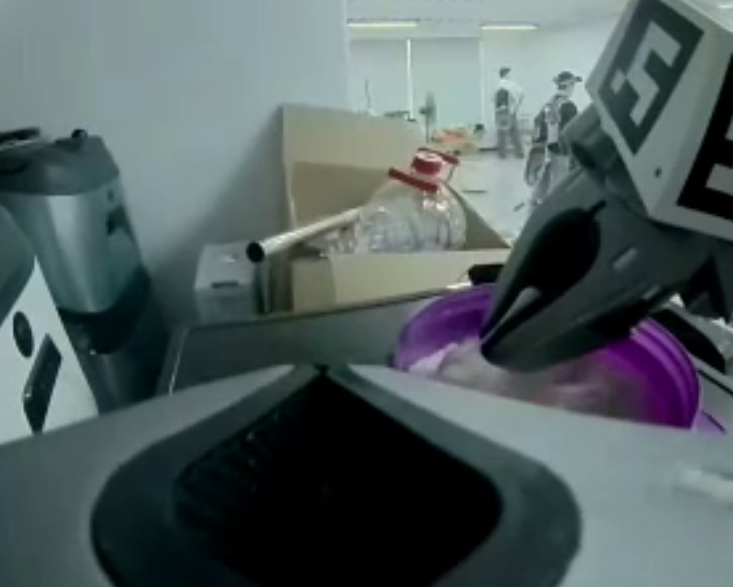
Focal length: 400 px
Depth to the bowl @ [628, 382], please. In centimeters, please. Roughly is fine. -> Estimated at 23 cm.
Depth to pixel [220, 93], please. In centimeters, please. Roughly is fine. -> Estimated at 115 cm.
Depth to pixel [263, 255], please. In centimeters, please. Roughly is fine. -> Estimated at 63 cm.
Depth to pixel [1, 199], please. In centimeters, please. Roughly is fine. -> Estimated at 62 cm.
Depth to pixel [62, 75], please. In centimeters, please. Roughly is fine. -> Estimated at 93 cm.
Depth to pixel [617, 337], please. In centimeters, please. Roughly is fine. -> Estimated at 18 cm.
